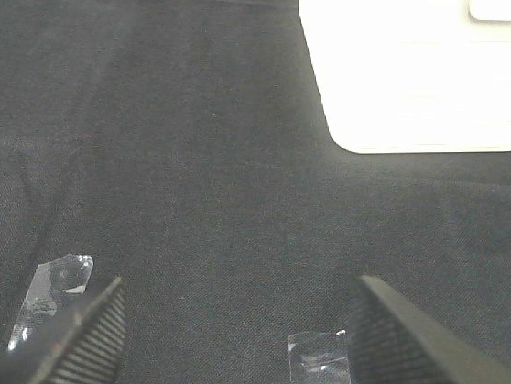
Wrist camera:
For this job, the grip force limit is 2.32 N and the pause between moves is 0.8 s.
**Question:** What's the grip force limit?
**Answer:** The grip force limit is 2.32 N.

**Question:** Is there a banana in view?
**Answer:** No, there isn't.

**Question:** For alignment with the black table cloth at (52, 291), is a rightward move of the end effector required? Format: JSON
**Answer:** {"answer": false}

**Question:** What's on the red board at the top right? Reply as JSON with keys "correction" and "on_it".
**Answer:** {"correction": "The board-like object at the top right is white, not red.", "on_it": "a white piece with a rounded corner, partly in view"}

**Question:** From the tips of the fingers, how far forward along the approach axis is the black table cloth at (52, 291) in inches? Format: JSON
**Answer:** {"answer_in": 8.6}

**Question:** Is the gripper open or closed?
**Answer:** The gripper is open.

